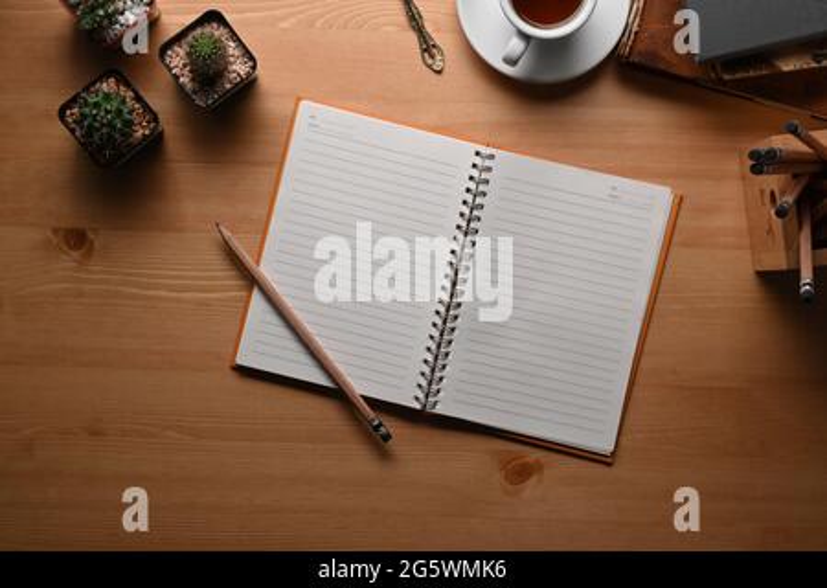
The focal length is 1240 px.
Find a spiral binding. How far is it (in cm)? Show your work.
Pixel: (454, 285)
Endpoints: (425, 410), (486, 153)
Apparent span = √((486 − 425)² + (410 − 153)²) = 264 px
Real span ≈ 18.6 cm
Distance = focal length × real span / apparent span = 1240 × 18.6 / 264 = 87.4 cm
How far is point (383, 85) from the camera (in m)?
0.873
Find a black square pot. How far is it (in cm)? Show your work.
Pixel: (136, 98)
Endpoints: (70, 98), (155, 140)
Apparent span = √((155 − 70)² + (140 − 98)²) = 95 px
Real span ≈ 6.4 cm
Distance = focal length × real span / apparent span = 1240 × 6.4 / 95 = 83.5 cm
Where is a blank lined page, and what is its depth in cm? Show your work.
Pixel: (333, 208)
Endpoints: (326, 384), (377, 120)
Apparent span = √((377 − 326)² + (384 − 120)²) = 269 px
Real span ≈ 18.9 cm
Distance = focal length × real span / apparent span = 1240 × 18.9 / 269 = 87.1 cm
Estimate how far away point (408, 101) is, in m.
0.873
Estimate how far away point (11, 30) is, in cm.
86.9
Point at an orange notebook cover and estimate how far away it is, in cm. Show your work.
Pixel: (454, 337)
Endpoints: (271, 219), (642, 333)
Apparent span = √((642 − 271)² + (333 − 219)²) = 388 px
Real span ≈ 27.2 cm
Distance = focal length × real span / apparent span = 1240 × 27.2 / 388 = 86.9 cm
